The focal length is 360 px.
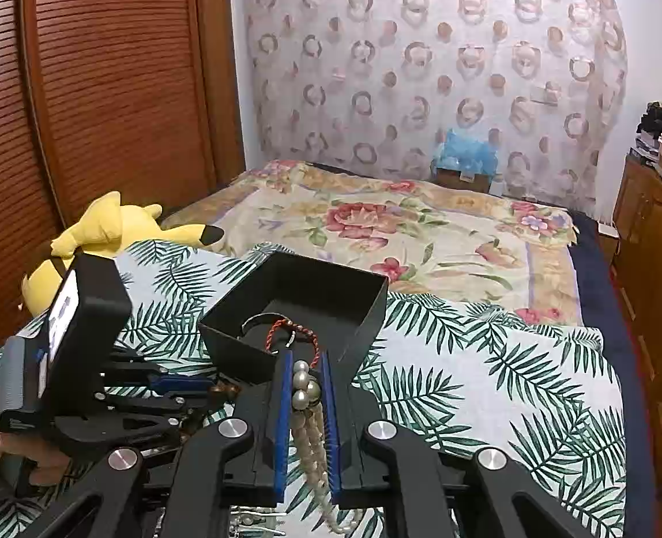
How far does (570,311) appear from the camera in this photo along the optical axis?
2.516ft

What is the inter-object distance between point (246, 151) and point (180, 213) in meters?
1.508

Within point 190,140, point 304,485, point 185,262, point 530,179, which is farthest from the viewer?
point 530,179

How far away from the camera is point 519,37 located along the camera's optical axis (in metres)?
1.398

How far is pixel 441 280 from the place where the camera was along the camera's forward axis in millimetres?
895

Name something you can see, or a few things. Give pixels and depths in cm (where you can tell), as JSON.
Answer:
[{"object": "box", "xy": [338, 293], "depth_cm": 35.8}, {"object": "yellow plush toy", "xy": [106, 235], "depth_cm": 68.6}, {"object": "pearl necklace", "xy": [314, 454]}]

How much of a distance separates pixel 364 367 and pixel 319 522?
14.8 cm

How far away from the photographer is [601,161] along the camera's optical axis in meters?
1.507

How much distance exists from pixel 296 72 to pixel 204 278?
1994 mm

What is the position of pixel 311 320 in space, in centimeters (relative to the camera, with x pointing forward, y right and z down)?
(36.5, -2.0, 5.4)

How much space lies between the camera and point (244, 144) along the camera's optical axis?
2.429 meters

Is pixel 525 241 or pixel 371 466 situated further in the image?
pixel 525 241

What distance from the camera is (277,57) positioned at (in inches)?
77.76

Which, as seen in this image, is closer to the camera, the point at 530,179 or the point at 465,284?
the point at 465,284

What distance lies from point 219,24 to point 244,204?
1.486 meters

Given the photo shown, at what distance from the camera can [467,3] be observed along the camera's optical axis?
1413mm

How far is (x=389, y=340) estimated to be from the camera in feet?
1.118

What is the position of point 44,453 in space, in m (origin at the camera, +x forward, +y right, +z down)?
(0.141, -0.172, 0.113)
